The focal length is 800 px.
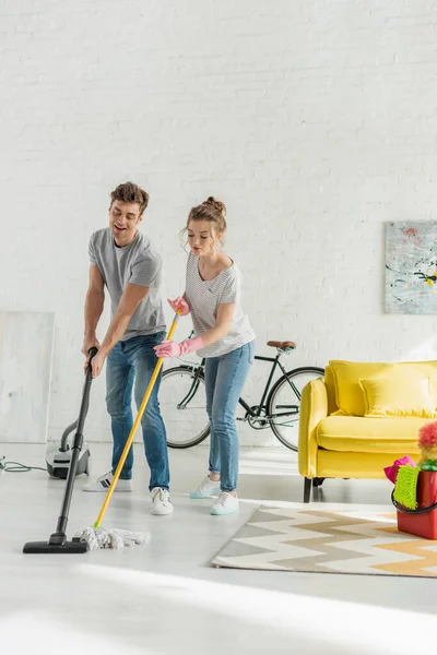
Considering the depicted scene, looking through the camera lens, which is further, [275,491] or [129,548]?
[275,491]

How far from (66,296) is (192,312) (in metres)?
3.15

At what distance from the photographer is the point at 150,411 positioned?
365cm

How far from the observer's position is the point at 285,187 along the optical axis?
20.8 feet

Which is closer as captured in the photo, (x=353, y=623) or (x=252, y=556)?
(x=353, y=623)

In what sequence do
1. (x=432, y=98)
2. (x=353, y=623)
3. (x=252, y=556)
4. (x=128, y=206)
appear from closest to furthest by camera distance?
1. (x=353, y=623)
2. (x=252, y=556)
3. (x=128, y=206)
4. (x=432, y=98)

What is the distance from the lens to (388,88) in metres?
6.23

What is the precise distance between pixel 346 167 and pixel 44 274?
2603 mm

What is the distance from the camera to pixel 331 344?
6.27 metres

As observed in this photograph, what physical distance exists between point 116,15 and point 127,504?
14.6 ft

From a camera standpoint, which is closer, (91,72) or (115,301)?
(115,301)

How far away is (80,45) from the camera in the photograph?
667 cm

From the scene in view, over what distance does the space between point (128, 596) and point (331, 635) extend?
2.07 feet

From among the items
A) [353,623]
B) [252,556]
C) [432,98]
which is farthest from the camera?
[432,98]

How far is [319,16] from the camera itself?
634 centimetres

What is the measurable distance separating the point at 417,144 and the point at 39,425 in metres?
3.69

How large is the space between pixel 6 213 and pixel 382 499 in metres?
4.13

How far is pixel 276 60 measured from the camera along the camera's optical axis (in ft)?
20.9

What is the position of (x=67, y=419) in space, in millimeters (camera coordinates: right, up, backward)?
(-1241, -757, -6598)

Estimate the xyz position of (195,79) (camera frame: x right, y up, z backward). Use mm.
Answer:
(-189, 2003, -6484)

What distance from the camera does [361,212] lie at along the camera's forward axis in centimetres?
623

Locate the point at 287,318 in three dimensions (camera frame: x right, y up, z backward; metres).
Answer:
(0.54, 0.07, -6.32)

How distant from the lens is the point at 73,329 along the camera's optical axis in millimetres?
6609
